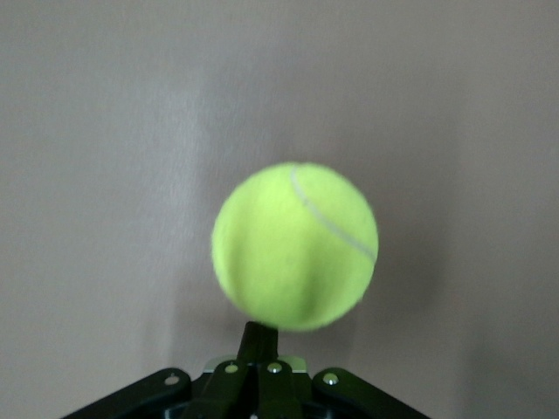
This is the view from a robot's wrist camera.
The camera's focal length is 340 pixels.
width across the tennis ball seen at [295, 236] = 6.3 cm
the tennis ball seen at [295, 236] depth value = 12.1 cm
